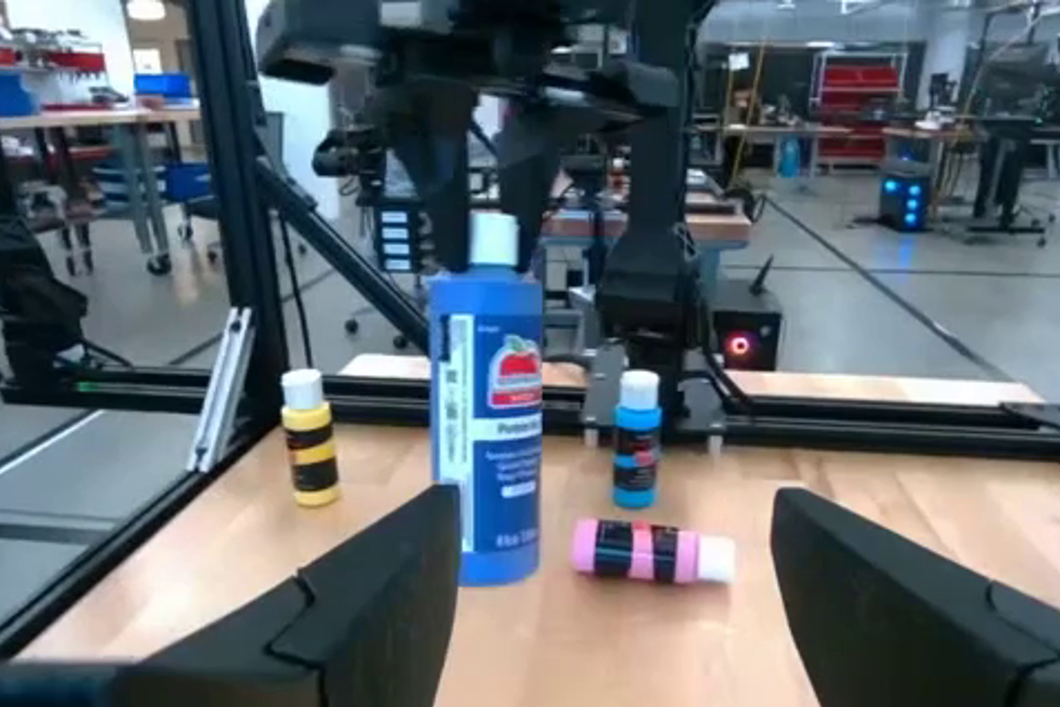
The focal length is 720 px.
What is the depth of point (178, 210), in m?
5.102
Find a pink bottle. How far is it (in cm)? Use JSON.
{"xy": [641, 552], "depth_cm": 44.5}
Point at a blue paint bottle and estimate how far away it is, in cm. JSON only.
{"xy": [487, 301], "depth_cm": 29.9}
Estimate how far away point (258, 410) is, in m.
0.664
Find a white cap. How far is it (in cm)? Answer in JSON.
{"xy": [301, 379], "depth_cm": 51.3}
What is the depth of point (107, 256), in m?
5.060
